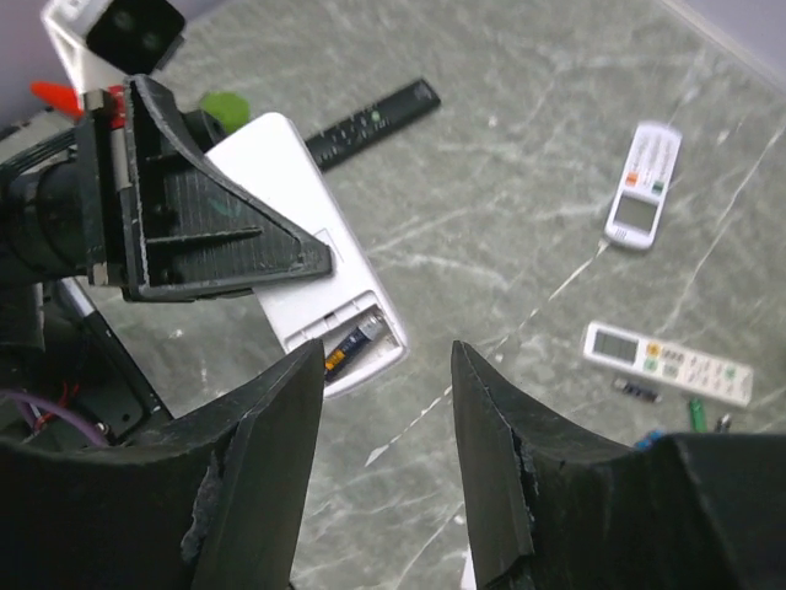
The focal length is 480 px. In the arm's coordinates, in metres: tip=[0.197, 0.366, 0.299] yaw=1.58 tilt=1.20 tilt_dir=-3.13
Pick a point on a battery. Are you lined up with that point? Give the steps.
Battery: pixel (370, 331)
Where the gripper would land, going straight down: (401, 418)
Gap right in the picture ~ -0.010 m
Gap up in the picture ~ 0.023 m
Picture right, in the arm's axes = (cos(yaw), sin(yaw)) = (cos(1.58), sin(1.58)) = (-0.009, 1.000)
Picture up, in the arm's axes = (-sin(yaw), cos(yaw)) = (-1.000, -0.009)
Move = gap right * picture right + gap up * picture up = -0.010 * (-0.009, 1.000) + 0.023 * (-1.000, -0.009) = (-0.023, -0.010) m
New position = tip + move = (0.197, 0.366) + (-0.023, -0.010) = (0.174, 0.356) m
Distance to move = sqrt((-0.023)**2 + (-0.010)**2) = 0.025 m
Lined up (within 0.02 m)? 0.025 >= 0.02, so no
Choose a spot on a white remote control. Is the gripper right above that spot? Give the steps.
White remote control: pixel (636, 208)
Where the gripper would land, going straight down: (401, 418)
Gap right in the picture ~ 0.232 m
Gap up in the picture ~ 0.200 m
Picture right, in the arm's axes = (cos(yaw), sin(yaw)) = (cos(1.58), sin(1.58)) = (-0.009, 1.000)
Picture up, in the arm's axes = (-sin(yaw), cos(yaw)) = (-1.000, -0.009)
Move = gap right * picture right + gap up * picture up = 0.232 * (-0.009, 1.000) + 0.200 * (-1.000, -0.009) = (-0.202, 0.230) m
New position = tip + move = (0.197, 0.366) + (-0.202, 0.230) = (-0.005, 0.596) m
Distance to move = sqrt((-0.202)**2 + 0.230**2) = 0.306 m
Lined up (within 0.02 m)? 0.306 >= 0.02, so no
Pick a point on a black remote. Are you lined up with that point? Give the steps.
Black remote: pixel (399, 110)
Where the gripper would land, going straight down: (401, 418)
Gap right in the picture ~ -0.002 m
Gap up in the picture ~ 0.318 m
Picture right, in the arm's axes = (cos(yaw), sin(yaw)) = (cos(1.58), sin(1.58)) = (-0.009, 1.000)
Picture up, in the arm's axes = (-sin(yaw), cos(yaw)) = (-1.000, -0.009)
Move = gap right * picture right + gap up * picture up = -0.002 * (-0.009, 1.000) + 0.318 * (-1.000, -0.009) = (-0.318, -0.005) m
New position = tip + move = (0.197, 0.366) + (-0.318, -0.005) = (-0.121, 0.361) m
Distance to move = sqrt((-0.318)**2 + (-0.005)**2) = 0.318 m
Lined up (within 0.02 m)? 0.318 >= 0.02, so no
